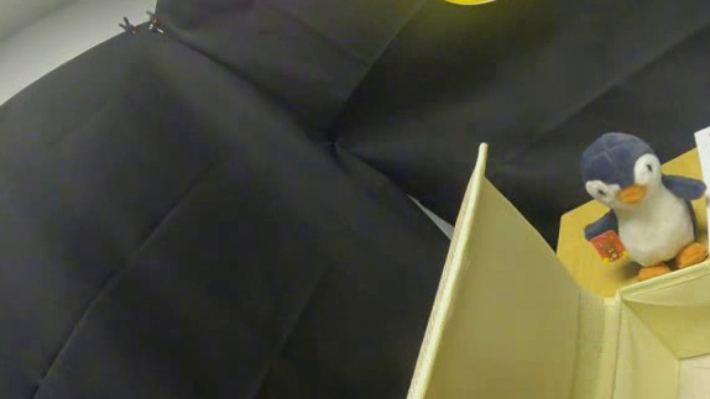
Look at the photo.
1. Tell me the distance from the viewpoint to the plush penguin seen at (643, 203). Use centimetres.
40.7 cm
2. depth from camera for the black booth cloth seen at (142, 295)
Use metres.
0.671 m
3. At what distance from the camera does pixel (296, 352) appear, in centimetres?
74.7 cm
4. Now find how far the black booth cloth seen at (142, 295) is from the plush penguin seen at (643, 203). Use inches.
32.3 in
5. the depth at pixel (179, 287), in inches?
28.1 in
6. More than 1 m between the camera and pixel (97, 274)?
No
